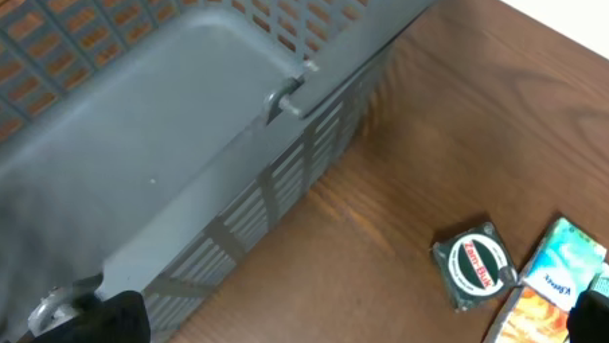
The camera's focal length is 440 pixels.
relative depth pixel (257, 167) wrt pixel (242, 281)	-254 mm.
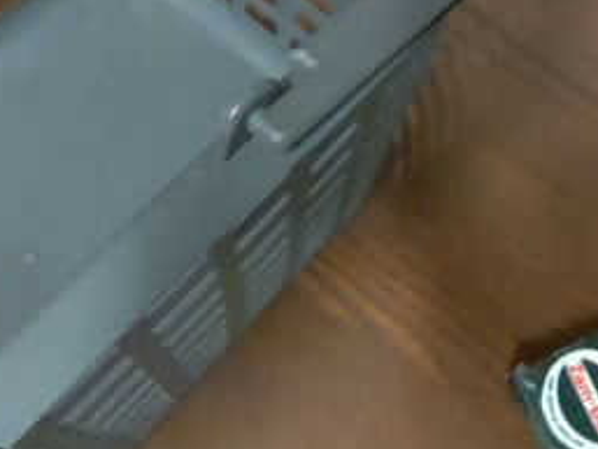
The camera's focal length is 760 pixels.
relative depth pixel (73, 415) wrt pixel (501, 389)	-177 mm.
